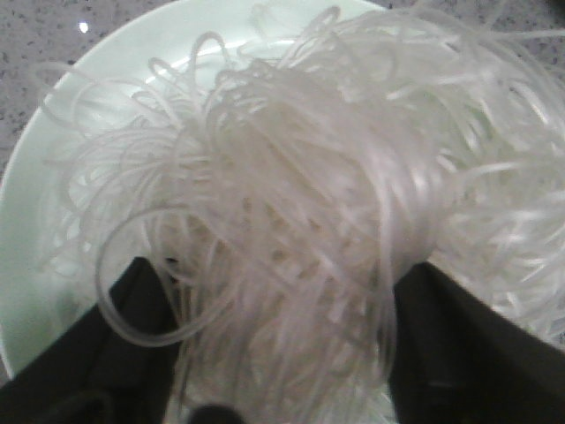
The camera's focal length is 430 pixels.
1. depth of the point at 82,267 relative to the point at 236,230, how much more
3.4 cm
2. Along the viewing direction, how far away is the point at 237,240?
10.8 cm
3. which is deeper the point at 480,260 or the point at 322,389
The point at 480,260
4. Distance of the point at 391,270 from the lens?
10.4 cm
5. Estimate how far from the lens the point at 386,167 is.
11.4 cm
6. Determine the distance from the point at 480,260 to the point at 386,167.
4.0 cm
